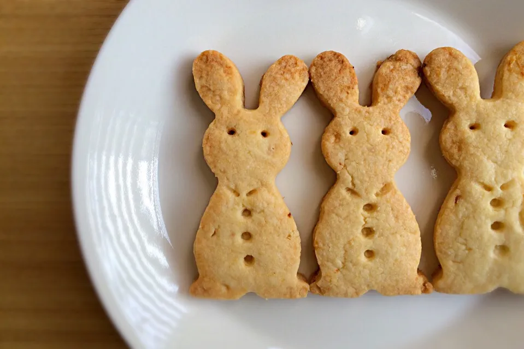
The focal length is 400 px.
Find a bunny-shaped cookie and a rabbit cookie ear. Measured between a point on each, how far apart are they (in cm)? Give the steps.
Bunny-shaped cookie: pixel (247, 184), depth ≈ 12.6 cm
Rabbit cookie ear: pixel (218, 82), depth ≈ 12.9 cm
Difference in the image plane ≈ 3.4 cm
Depth difference = 12.9 - 12.6 = 0.3 cm
Straight-line distance = sqrt(difference in the image plane^2 + depth difference^2) = sqrt(3.4^2 + 0.3^2) = 3.4 cm
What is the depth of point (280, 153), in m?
0.127
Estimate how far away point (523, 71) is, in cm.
12.7
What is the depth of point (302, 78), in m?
0.131
